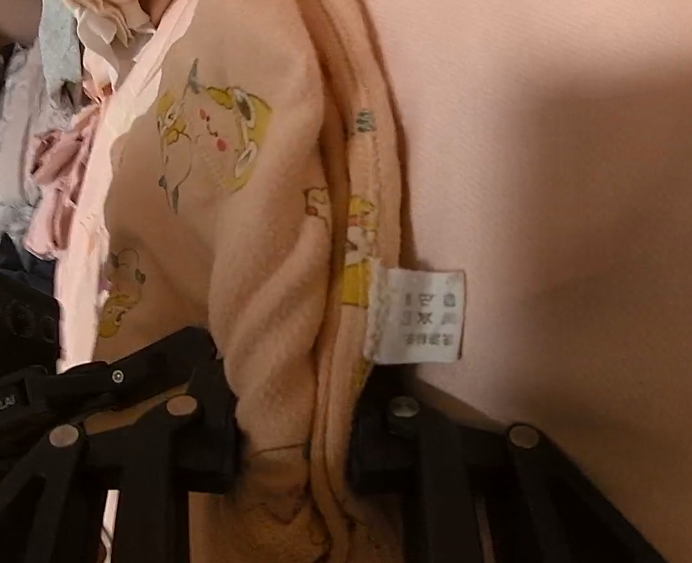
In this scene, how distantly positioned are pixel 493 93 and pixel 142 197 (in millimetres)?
132

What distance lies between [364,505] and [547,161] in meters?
0.081

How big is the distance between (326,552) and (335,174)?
8.9cm

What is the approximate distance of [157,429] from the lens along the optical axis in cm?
7.1

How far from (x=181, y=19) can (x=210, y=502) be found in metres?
0.260

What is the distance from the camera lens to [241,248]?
82mm

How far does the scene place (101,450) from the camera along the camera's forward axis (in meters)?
0.065

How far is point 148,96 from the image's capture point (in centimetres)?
22.3

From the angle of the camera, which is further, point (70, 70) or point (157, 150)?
point (70, 70)

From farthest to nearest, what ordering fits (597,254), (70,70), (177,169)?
1. (70,70)
2. (177,169)
3. (597,254)

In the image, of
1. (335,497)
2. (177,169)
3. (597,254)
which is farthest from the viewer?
(177,169)

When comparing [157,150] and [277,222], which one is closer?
[277,222]

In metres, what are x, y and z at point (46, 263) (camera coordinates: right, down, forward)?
(-0.496, -0.016, 0.527)

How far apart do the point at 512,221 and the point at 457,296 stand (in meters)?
0.019

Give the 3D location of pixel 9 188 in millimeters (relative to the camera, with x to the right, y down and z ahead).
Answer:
(-774, -193, 658)

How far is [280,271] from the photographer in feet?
0.266

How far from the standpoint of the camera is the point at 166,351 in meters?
0.128

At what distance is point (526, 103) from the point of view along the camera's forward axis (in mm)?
66

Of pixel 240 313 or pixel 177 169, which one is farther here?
pixel 177 169

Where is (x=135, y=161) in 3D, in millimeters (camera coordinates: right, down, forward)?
(-89, -49, 145)

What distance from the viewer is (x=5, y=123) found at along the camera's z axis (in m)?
0.688

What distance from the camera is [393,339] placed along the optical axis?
83 millimetres

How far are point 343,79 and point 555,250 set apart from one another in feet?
0.202
